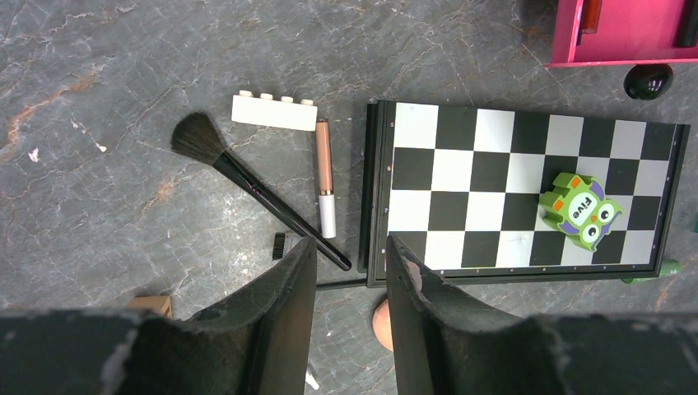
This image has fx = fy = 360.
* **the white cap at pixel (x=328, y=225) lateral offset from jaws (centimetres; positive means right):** -2.1
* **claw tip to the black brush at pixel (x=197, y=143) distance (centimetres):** 19.0
